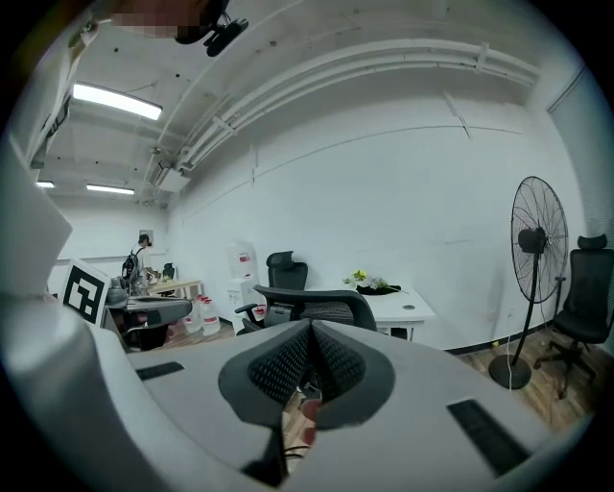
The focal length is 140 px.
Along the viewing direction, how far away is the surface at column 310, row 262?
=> ~205 cm
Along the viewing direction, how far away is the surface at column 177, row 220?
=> ~467 cm
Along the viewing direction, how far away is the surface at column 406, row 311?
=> ~95 cm
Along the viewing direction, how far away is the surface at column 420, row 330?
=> ~141 cm
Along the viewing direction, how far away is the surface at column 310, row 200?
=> ~206 cm
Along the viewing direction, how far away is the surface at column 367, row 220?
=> ~171 cm
